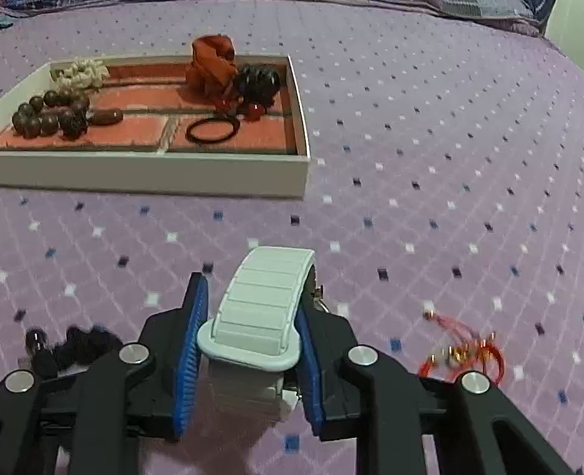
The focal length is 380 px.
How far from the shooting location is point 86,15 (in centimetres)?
75.5

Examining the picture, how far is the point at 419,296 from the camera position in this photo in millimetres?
221

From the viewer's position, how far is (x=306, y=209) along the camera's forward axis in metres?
0.273

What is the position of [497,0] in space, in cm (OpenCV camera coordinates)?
(76.1, -78.0, 99.1)

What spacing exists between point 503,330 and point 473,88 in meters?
0.438

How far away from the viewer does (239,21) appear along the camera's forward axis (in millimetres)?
682

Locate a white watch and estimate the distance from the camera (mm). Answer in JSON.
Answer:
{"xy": [265, 309], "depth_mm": 96}

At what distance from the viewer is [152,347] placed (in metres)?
0.082

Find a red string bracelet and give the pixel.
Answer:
(464, 346)

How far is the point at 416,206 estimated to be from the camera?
0.940 ft

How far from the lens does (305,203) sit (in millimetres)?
278

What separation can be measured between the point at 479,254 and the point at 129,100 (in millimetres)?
382

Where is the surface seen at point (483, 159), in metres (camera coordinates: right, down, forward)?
(0.201, -0.074, 0.353)

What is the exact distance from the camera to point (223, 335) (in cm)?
9.4

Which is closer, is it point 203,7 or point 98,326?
point 98,326

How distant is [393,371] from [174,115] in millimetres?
353

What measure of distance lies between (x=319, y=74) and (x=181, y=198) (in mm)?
302

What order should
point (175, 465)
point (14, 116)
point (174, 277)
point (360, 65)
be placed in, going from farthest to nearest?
point (360, 65), point (14, 116), point (174, 277), point (175, 465)

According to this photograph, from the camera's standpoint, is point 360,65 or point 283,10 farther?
point 283,10
